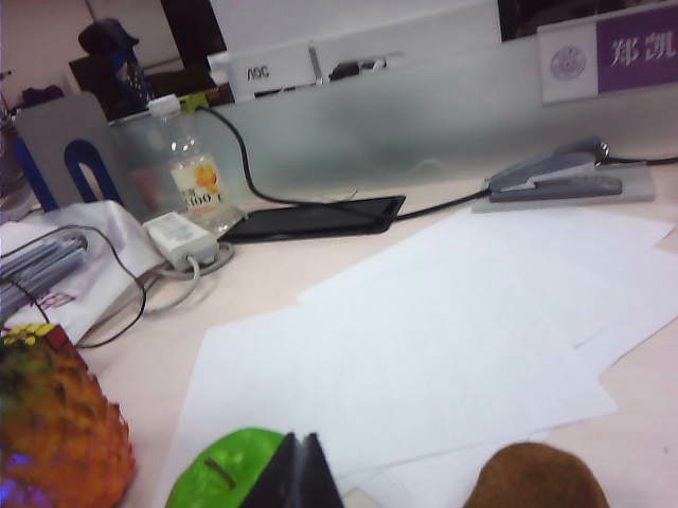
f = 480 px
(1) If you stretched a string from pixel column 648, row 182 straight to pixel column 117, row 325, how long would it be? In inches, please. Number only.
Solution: 23.8
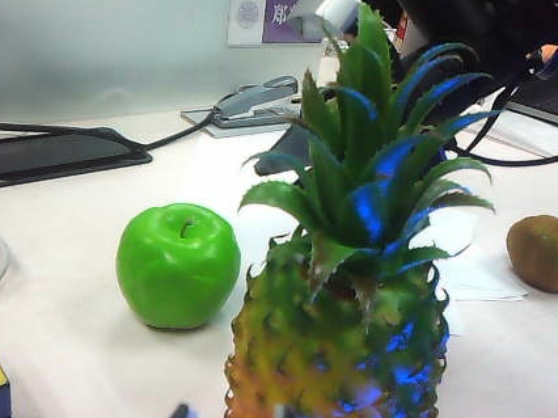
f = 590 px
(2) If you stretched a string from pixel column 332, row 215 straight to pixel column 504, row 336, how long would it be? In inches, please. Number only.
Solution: 10.2
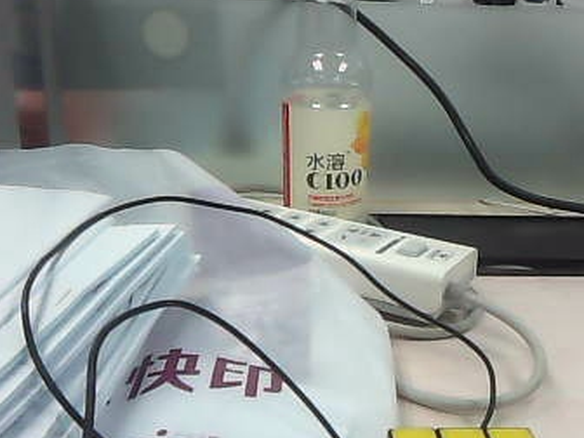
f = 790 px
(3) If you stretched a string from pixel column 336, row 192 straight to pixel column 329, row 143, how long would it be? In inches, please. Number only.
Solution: 1.4
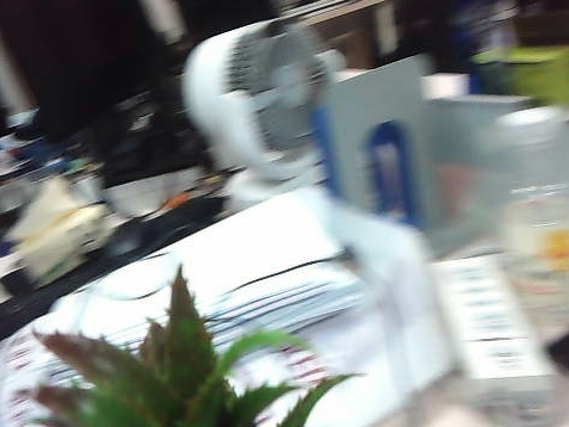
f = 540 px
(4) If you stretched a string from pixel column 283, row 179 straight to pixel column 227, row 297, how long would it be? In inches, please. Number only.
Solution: 14.4
